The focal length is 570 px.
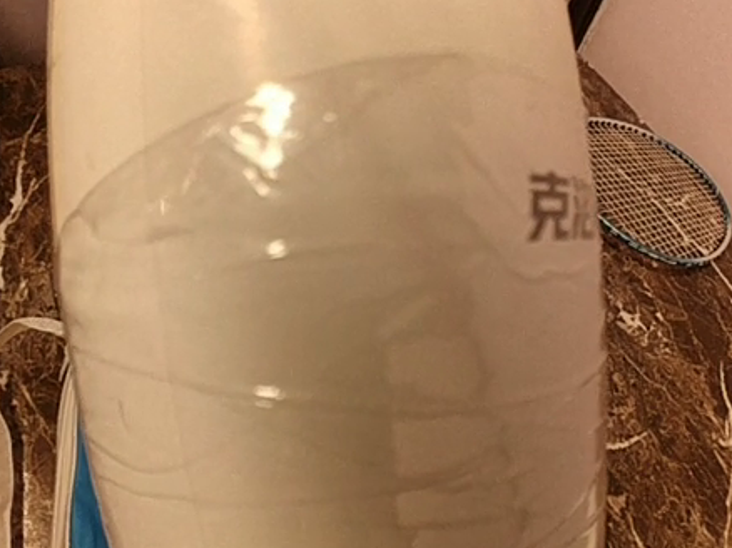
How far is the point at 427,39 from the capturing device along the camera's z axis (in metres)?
0.05

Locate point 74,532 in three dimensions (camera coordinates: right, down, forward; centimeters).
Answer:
(-14.2, 12.1, 23.1)

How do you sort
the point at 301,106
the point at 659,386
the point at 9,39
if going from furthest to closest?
1. the point at 9,39
2. the point at 659,386
3. the point at 301,106

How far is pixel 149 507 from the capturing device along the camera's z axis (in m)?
0.05

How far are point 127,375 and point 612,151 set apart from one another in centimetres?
59.7

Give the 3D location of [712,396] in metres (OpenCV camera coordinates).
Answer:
(0.268, 0.091, 0.380)

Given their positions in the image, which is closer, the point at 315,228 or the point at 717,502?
the point at 315,228

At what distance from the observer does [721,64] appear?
0.55m

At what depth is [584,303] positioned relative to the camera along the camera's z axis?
57 millimetres

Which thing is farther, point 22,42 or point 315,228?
point 22,42

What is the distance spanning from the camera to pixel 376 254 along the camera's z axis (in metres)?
0.05

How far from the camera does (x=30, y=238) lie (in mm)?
337

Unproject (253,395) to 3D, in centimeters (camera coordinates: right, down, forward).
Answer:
(-1.0, 1.0, 4.8)

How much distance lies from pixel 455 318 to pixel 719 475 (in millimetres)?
402

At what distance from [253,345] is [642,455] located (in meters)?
0.36

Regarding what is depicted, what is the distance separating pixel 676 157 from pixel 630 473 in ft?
1.38

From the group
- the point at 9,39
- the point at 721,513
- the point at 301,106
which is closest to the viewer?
the point at 301,106

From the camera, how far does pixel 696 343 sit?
41.3 cm

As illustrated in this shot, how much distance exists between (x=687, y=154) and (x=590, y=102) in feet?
0.45

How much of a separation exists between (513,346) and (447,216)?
14mm

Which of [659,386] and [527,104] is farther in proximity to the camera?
[659,386]

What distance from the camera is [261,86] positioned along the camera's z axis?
4.6 centimetres

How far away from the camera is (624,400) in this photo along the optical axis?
1.183 feet
